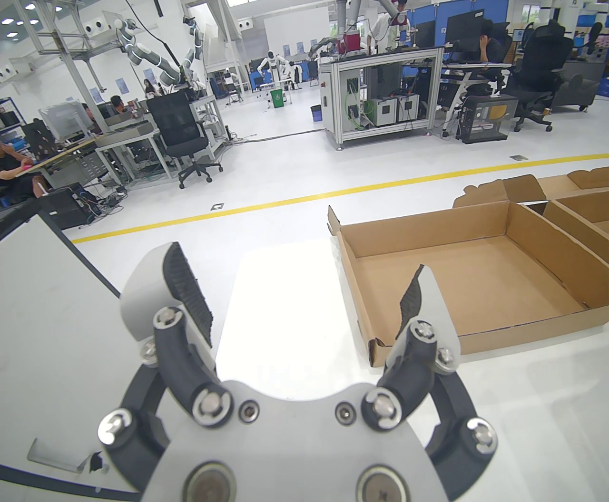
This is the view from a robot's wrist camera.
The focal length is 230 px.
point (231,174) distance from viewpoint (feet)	9.8
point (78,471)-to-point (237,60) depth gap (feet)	17.3
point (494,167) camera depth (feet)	6.6
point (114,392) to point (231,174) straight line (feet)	9.4
